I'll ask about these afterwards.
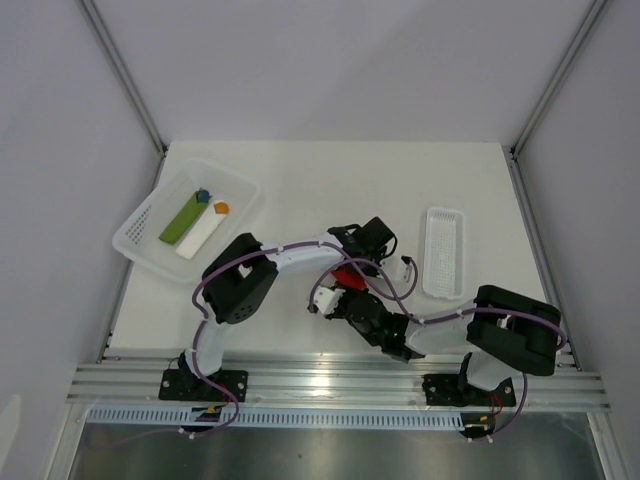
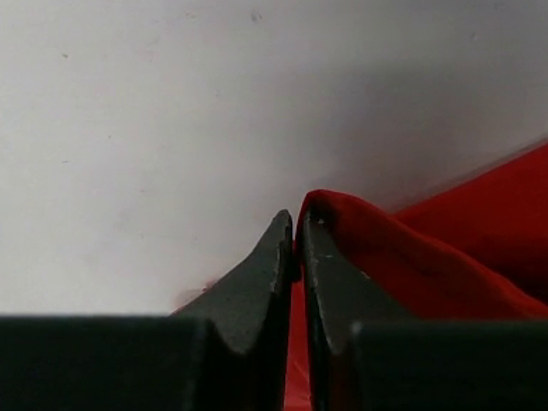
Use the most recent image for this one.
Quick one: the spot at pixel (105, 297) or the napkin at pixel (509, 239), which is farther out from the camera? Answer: spot at pixel (105, 297)
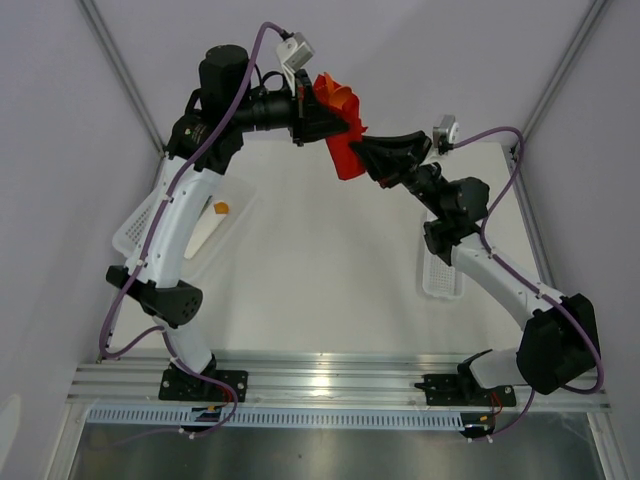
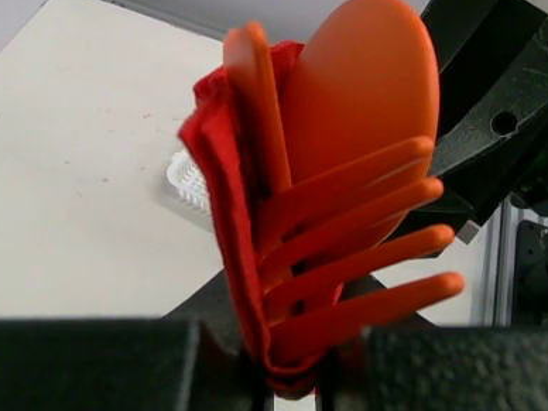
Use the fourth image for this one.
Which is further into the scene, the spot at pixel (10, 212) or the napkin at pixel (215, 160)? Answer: spot at pixel (10, 212)
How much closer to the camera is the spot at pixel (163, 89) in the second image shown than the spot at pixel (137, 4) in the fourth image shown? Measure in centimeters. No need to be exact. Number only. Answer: 73
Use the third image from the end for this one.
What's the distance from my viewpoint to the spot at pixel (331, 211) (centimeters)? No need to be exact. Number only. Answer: 14
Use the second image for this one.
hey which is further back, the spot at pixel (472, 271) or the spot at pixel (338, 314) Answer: spot at pixel (472, 271)
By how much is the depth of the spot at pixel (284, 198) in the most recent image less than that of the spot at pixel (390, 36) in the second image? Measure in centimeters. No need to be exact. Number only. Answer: 4
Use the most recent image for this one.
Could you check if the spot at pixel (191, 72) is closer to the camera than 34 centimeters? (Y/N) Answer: N
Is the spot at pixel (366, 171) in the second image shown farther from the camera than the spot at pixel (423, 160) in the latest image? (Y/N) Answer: Y
